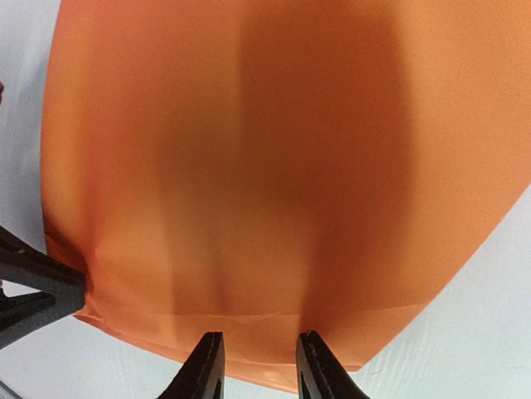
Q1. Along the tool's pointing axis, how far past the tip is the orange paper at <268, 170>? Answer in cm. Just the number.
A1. 4.3

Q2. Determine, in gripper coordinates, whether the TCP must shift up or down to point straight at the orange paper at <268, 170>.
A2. up

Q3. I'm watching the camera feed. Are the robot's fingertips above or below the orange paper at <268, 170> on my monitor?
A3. below

